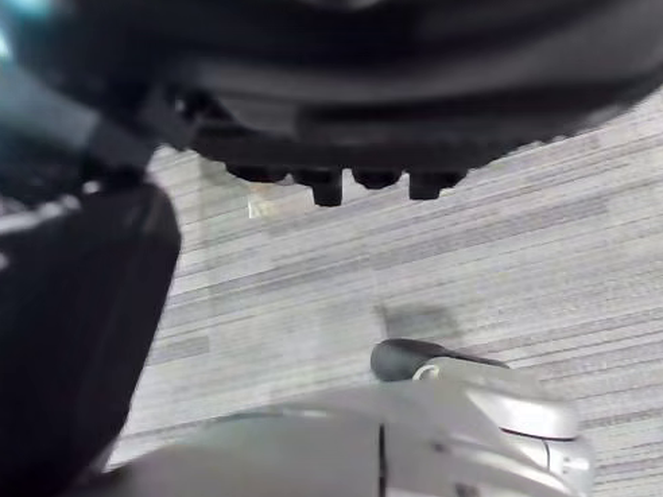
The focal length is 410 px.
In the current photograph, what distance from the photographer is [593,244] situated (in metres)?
0.567

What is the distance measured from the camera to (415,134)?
2.59 inches

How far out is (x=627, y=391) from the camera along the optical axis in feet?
1.686

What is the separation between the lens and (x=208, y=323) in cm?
69.7

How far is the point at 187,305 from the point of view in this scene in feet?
2.353

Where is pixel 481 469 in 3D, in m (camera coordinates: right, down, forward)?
(0.023, 0.034, 0.062)

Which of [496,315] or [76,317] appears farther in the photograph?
[496,315]

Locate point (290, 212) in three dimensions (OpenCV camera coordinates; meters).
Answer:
(-0.072, -0.063, 0.711)

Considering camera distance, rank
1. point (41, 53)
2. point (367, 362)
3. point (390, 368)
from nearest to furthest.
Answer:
point (41, 53), point (390, 368), point (367, 362)

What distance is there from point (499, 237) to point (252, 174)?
0.563 m

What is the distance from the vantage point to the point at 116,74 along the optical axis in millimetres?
53

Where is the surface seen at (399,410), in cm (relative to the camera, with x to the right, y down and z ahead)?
(1.4, 3.4, 8.4)

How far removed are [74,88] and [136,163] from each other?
12 millimetres

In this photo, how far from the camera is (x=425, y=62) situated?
0.053m

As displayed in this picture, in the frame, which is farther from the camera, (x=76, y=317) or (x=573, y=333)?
(x=573, y=333)

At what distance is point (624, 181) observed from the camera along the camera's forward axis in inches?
22.82

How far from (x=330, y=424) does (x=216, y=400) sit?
2.160ft

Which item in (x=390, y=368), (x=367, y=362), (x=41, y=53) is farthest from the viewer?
(x=367, y=362)

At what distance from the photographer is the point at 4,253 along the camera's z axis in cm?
4.5

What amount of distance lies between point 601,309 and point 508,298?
0.110 m

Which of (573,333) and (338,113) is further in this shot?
(573,333)

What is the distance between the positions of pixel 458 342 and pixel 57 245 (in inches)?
23.17

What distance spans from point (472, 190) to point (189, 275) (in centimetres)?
50.6
